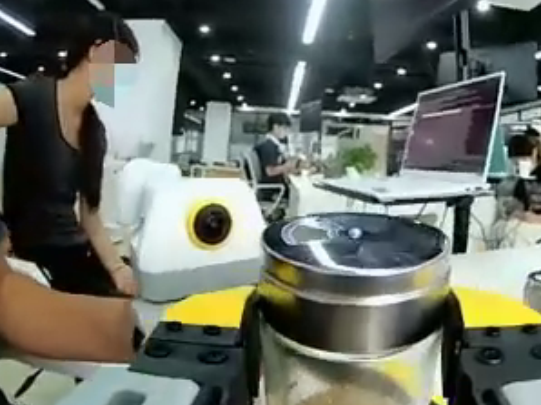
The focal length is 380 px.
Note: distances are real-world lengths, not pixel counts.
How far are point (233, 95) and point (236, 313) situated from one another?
654.0 centimetres

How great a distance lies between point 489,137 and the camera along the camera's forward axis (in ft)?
2.158

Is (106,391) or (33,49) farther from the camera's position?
(33,49)

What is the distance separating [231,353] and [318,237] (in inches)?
1.71

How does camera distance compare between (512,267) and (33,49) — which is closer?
(512,267)

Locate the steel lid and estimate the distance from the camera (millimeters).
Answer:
(353, 267), 90 millimeters

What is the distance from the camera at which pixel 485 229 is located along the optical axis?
201.4cm

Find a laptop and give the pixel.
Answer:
[452,138]

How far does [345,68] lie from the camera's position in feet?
17.632

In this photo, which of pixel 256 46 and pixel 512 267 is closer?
pixel 512 267

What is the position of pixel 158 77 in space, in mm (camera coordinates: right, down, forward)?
(-1534, -1570, 4767)

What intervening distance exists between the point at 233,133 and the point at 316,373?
639.7cm

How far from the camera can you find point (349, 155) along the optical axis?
3190 mm

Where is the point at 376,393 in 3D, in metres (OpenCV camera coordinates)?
(0.025, 0.052, 0.091)

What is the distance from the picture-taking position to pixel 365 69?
5237 millimetres

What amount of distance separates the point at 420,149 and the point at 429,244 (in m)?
0.888

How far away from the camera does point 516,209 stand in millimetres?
2091

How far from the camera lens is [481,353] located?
7.1cm

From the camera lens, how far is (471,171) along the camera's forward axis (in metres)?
0.695
